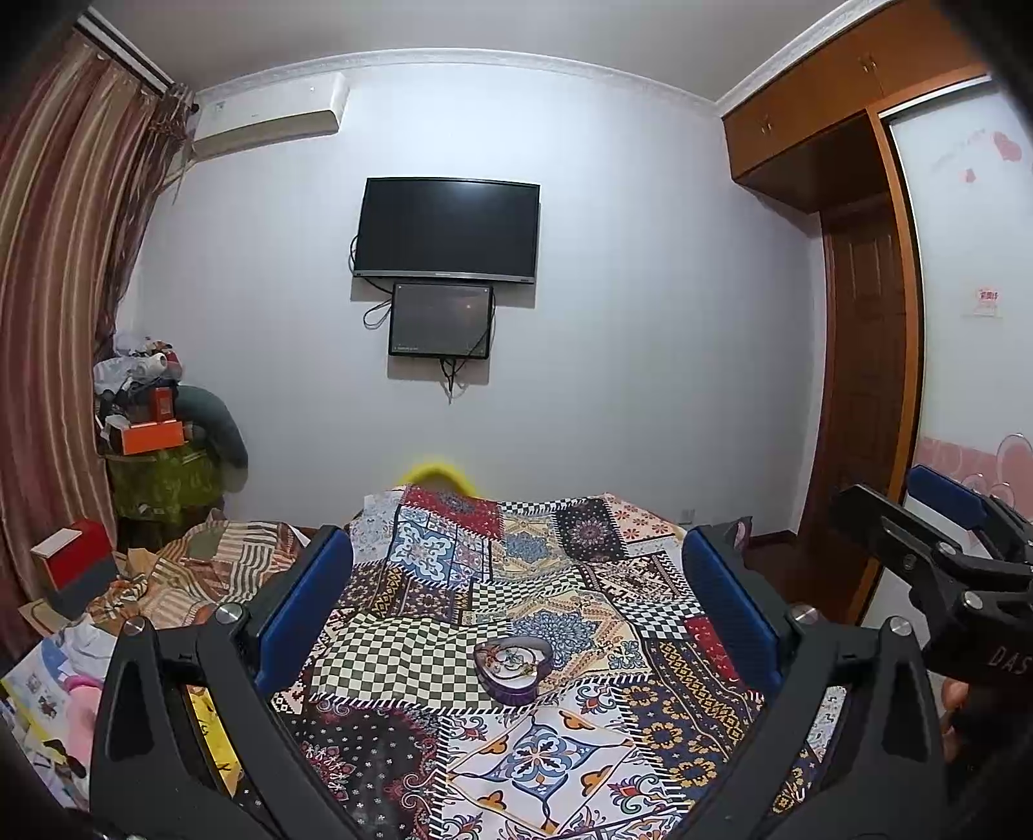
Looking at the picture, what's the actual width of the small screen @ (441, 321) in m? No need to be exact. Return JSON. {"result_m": 0.4}
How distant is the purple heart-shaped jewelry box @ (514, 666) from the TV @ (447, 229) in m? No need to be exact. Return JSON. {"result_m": 1.5}
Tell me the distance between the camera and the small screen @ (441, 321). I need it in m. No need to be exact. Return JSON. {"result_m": 1.5}
